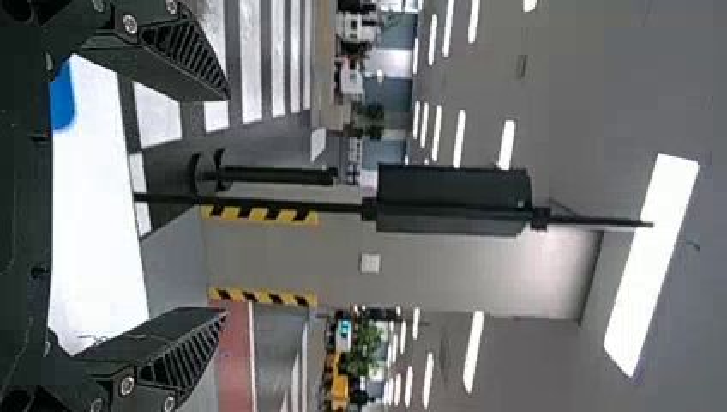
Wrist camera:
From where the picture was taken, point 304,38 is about 5564mm away.
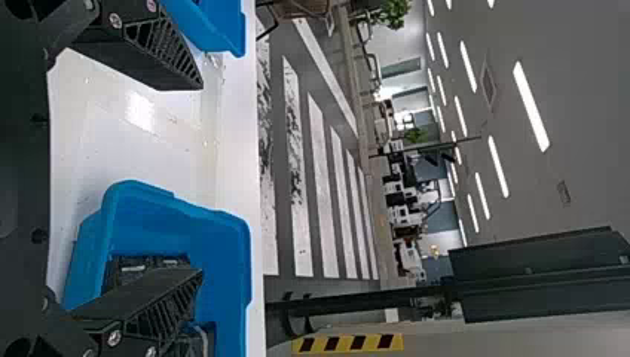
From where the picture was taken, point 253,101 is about 773mm away.
